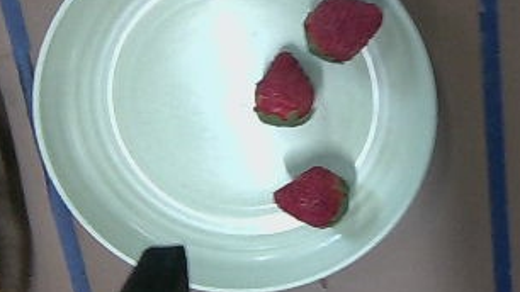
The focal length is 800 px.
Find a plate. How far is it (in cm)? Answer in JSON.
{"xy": [160, 155], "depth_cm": 41.3}
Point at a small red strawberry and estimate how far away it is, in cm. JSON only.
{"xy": [315, 197], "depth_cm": 39.9}
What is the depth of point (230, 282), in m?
0.421
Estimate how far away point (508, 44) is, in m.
0.401
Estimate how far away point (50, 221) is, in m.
0.434
